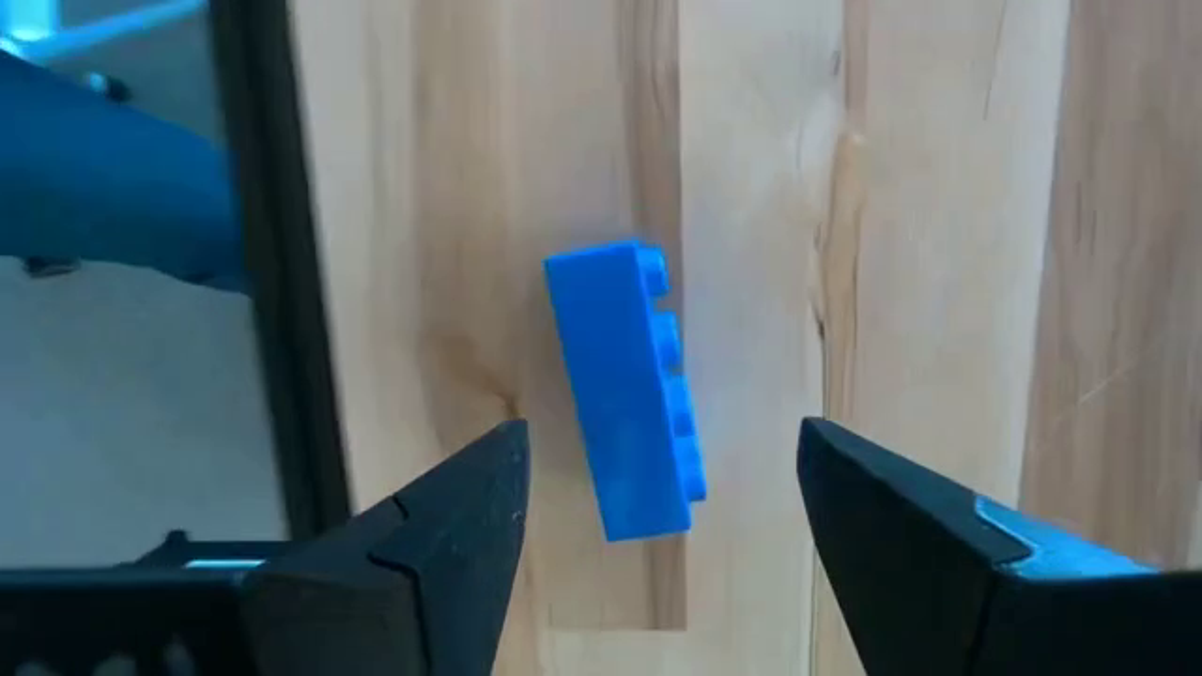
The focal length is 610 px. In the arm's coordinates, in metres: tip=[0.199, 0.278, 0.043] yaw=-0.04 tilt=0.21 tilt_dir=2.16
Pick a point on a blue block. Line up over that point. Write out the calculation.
Blue block: pixel (630, 389)
Where the gripper would land: (677, 409)
Gap right in the picture: about -0.010 m
Gap up in the picture: about 0.005 m
Picture right, in the arm's axes = (cos(yaw), sin(yaw)) = (cos(-0.04), sin(-0.04)) = (0.999, -0.040)
Picture up, in the arm's axes = (-sin(yaw), cos(yaw)) = (0.040, 0.999)
Move = gap right * picture right + gap up * picture up = -0.010 * (0.999, -0.040) + 0.005 * (0.040, 0.999) = (-0.010, 0.005) m
Target = tip + move = (0.199, 0.278) + (-0.010, 0.005) = (0.189, 0.283) m
Length of the move = sqrt((-0.010)^2 + 0.005^2) = 0.011 m
Lined up before moving (within 0.02 m)? 0.011 < 0.02, so yes
